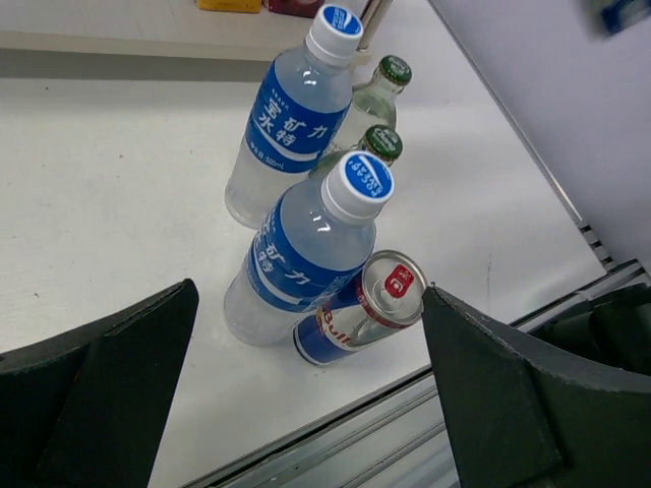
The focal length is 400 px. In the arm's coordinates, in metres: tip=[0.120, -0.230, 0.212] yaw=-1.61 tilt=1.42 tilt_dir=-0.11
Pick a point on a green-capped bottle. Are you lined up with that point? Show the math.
Green-capped bottle: pixel (380, 139)
Spot straight below the gripper: (207, 384)
Offset right in the picture ≈ 0.060 m
Offset up in the picture ≈ 0.132 m
Picture right, in the arm's axes = (cos(yaw), sin(yaw)) = (cos(-1.61), sin(-1.61)) = (-0.039, -0.999)
Picture up, in the arm's axes = (-sin(yaw), cos(yaw)) = (0.999, -0.039)
Move = offset right × picture right + offset up × picture up = 0.060 × (-0.039, -0.999) + 0.132 × (0.999, -0.039) = (0.130, -0.065) m
Goal = tip + move = (0.120, -0.230) + (0.130, -0.065) = (0.250, -0.295) m
Length of the move = √(0.130² + (-0.065)²) = 0.145 m
Lined up (within 0.02 m)? 0.145 ≥ 0.02, so no
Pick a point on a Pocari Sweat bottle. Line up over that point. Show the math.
Pocari Sweat bottle: pixel (301, 102)
Spot straight below the gripper: (207, 384)
Offset right in the picture ≈ 0.006 m
Offset up in the picture ≈ 0.149 m
Picture right, in the arm's axes = (cos(yaw), sin(yaw)) = (cos(-1.61), sin(-1.61)) = (-0.039, -0.999)
Picture up, in the arm's axes = (-sin(yaw), cos(yaw)) = (0.999, -0.039)
Move = offset right × picture right + offset up × picture up = 0.006 × (-0.039, -0.999) + 0.149 × (0.999, -0.039) = (0.149, -0.012) m
Goal = tip + move = (0.120, -0.230) + (0.149, -0.012) = (0.269, -0.242) m
Length of the move = √(0.149² + (-0.012)²) = 0.149 m
Lined up before the move (within 0.02 m)? 0.149 ≥ 0.02, so no
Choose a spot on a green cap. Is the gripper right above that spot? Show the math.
Green cap: pixel (394, 66)
Spot straight below the gripper: (207, 384)
Offset right in the picture ≈ 0.075 m
Offset up in the picture ≈ 0.212 m
Picture right, in the arm's axes = (cos(yaw), sin(yaw)) = (cos(-1.61), sin(-1.61)) = (-0.039, -0.999)
Picture up, in the arm's axes = (-sin(yaw), cos(yaw)) = (0.999, -0.039)
Move = offset right × picture right + offset up × picture up = 0.075 × (-0.039, -0.999) + 0.212 × (0.999, -0.039) = (0.209, -0.083) m
Goal = tip + move = (0.120, -0.230) + (0.209, -0.083) = (0.329, -0.313) m
Length of the move = √(0.209² + (-0.083)²) = 0.225 m
Lined up (within 0.02 m)? 0.225 ≥ 0.02, so no
